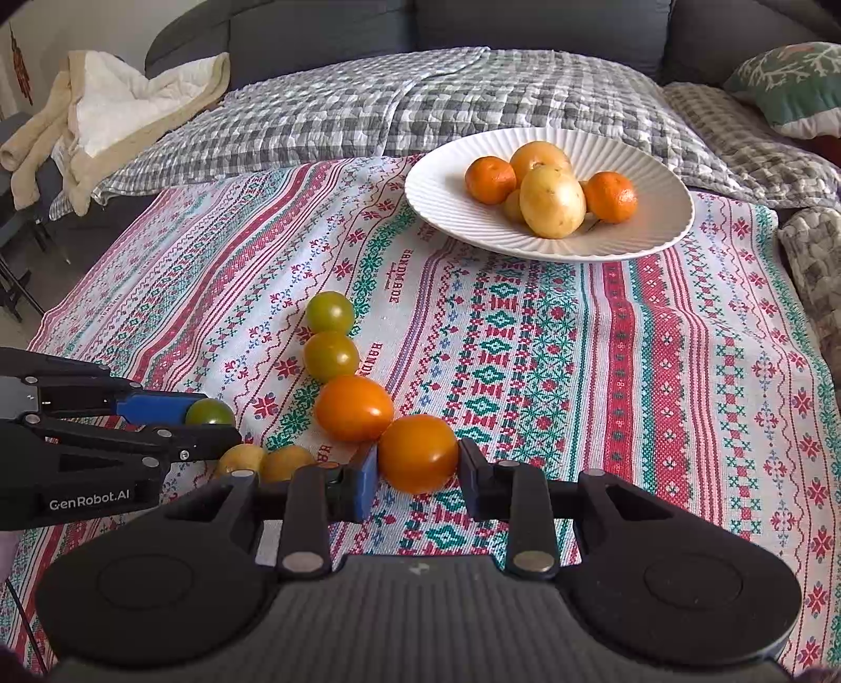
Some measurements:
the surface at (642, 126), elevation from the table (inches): 1.7
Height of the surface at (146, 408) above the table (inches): 1.6
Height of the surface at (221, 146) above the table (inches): 1.5
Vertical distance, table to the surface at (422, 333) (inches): 0.0
